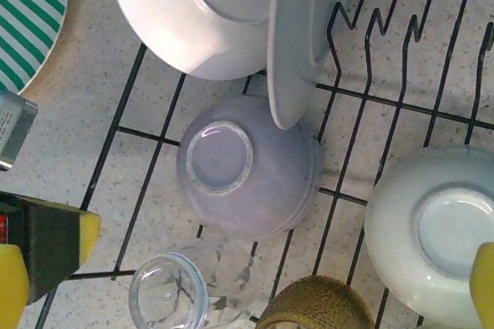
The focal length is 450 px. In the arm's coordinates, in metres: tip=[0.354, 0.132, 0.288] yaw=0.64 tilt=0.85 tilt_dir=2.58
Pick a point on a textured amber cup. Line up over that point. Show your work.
Textured amber cup: at (313, 326)
Where the gripper would land: (372, 254)
Offset right in the picture ≈ -0.031 m
Offset up in the picture ≈ -0.038 m
Picture right, in the arm's axes = (cos(yaw), sin(yaw)) = (cos(0.64), sin(0.64)) = (0.802, 0.597)
Picture up, in the arm's axes = (-sin(yaw), cos(yaw)) = (-0.597, 0.802)
Move = offset right · picture right + offset up · picture up = -0.031 · (0.802, 0.597) + (-0.038) · (-0.597, 0.802) = (-0.002, -0.049) m
Target = tip + move = (0.354, 0.132) + (-0.002, -0.049) = (0.352, 0.083) m
Length of the move = √((-0.002)² + (-0.049)²) = 0.049 m
Already lined up (within 0.02 m)? 0.049 ≥ 0.02, so no
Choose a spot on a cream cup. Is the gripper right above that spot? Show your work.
Cream cup: at (456, 229)
Where the gripper would land: (372, 254)
Offset right in the picture ≈ 0.048 m
Offset up in the picture ≈ 0.013 m
Picture right, in the arm's axes = (cos(yaw), sin(yaw)) = (cos(0.64), sin(0.64)) = (0.802, 0.597)
Picture up, in the arm's axes = (-sin(yaw), cos(yaw)) = (-0.597, 0.802)
Move = offset right · picture right + offset up · picture up = 0.048 · (0.802, 0.597) + 0.013 · (-0.597, 0.802) = (0.031, 0.039) m
Target = tip + move = (0.354, 0.132) + (0.031, 0.039) = (0.385, 0.171) m
Length of the move = √(0.031² + 0.039²) = 0.050 m
Lined up (within 0.02 m)? 0.050 ≥ 0.02, so no
